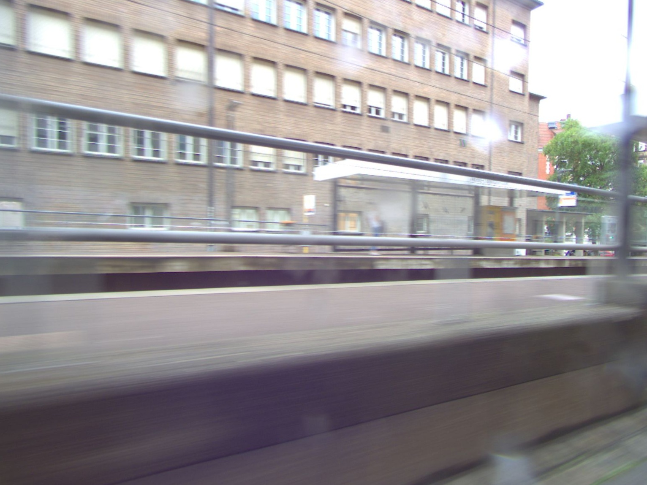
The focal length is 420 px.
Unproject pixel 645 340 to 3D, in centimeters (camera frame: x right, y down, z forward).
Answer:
(261, 76, 345)

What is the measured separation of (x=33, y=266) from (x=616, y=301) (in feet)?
13.0

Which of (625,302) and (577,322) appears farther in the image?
(625,302)

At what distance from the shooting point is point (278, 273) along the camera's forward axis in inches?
446

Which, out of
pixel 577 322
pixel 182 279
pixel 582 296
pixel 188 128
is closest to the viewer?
pixel 188 128

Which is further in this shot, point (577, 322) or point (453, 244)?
point (577, 322)

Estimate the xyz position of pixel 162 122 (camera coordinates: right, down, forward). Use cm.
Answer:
(-63, -45, 162)

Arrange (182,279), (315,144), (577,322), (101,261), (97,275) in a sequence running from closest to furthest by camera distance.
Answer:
(315,144), (577,322), (101,261), (97,275), (182,279)

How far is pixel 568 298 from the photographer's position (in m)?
3.82

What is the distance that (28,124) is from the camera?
130 cm

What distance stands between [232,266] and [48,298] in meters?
6.98

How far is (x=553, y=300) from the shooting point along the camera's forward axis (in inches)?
145

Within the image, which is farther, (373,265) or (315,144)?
(373,265)

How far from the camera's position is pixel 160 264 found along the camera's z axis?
905 cm

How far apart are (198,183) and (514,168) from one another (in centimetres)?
2271

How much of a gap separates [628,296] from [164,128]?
368 centimetres

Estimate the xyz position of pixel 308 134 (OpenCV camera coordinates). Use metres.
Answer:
(-0.07, -0.48, 1.92)

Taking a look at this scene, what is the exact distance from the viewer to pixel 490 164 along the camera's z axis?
93.4ft

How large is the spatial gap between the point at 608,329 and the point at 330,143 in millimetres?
2588

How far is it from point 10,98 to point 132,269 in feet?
26.8

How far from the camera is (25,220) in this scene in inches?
51.8

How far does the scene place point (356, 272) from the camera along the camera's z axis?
1278cm

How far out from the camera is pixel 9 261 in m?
1.37
